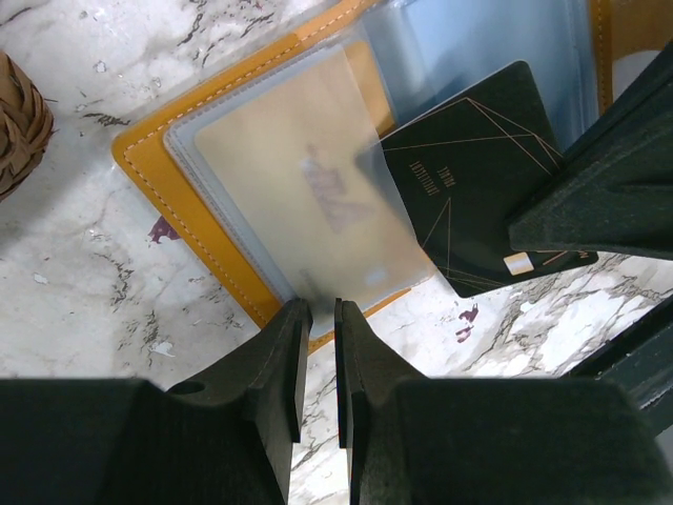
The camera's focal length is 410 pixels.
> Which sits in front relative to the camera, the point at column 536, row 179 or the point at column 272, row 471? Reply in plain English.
The point at column 272, row 471.
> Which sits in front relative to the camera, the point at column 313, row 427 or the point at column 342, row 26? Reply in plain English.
The point at column 342, row 26.
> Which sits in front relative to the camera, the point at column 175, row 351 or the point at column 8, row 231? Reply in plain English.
The point at column 8, row 231.
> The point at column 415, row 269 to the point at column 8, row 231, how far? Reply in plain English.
My estimate is 5.1 in.
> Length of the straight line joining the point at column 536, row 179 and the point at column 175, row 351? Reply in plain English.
5.4 in
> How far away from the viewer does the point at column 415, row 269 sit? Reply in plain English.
Maybe 6.2 in.
